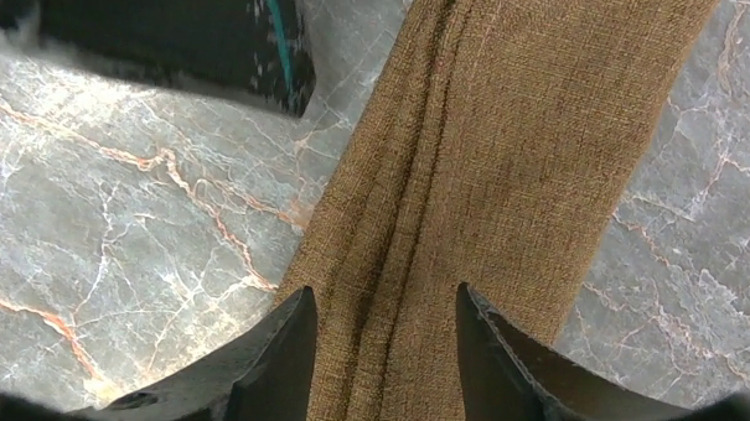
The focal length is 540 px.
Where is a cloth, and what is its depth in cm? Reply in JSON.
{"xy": [553, 26], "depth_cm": 15.3}
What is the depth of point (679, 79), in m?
0.182
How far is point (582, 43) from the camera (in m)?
0.155
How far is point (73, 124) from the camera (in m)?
0.162
